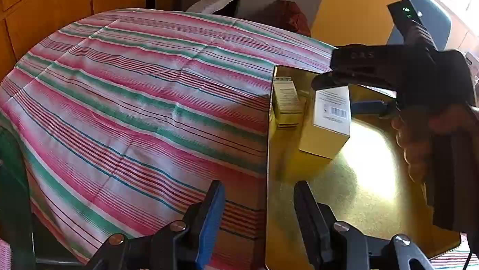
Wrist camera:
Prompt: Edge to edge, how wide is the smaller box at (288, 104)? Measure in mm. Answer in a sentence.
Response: To fit around the smaller box at (288, 104), the fingers should spread 38 mm.

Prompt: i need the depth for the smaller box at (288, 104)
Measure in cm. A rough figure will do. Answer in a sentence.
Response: The distance from the camera to the smaller box at (288, 104) is 27 cm.

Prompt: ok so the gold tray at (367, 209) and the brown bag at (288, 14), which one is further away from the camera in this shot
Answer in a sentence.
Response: Given the gold tray at (367, 209) and the brown bag at (288, 14), the farther one from the lens is the brown bag.

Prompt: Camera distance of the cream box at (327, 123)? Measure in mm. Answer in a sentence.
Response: From the viewpoint of this photo, the cream box at (327, 123) is 234 mm away.

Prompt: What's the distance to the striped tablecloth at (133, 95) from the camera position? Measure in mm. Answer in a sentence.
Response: In this image, the depth of the striped tablecloth at (133, 95) is roughly 276 mm.

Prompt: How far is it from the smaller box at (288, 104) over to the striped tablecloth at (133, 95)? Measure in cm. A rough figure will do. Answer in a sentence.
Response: Measured in 3D, the distance from the smaller box at (288, 104) to the striped tablecloth at (133, 95) is 23 cm.

